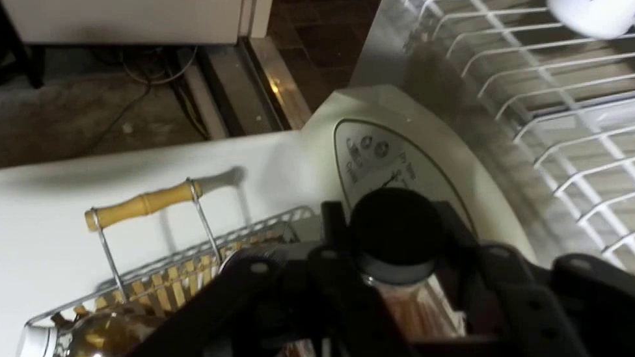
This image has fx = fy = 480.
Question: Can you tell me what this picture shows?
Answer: A dark gripper reaches over a white surface holding a wire basket with a wooden handle and a cream-coloured device with a dial, next to a white wire rack.

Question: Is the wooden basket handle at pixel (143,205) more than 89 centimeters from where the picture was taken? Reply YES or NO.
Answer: NO.

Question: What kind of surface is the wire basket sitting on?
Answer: It is sitting on a smooth white surface.

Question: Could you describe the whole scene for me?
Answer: A black gripper at the bottom of the view is in front of a rounded, cream-coloured device with a grey dial panel. To the left, a wire basket with a wooden handle holds a bottle and other items on a white surface, and to the right is a white wire rack with a white object on it. Beyond the white surface, cables lie on a brownish floor near a pale piece of furniture or appliance.

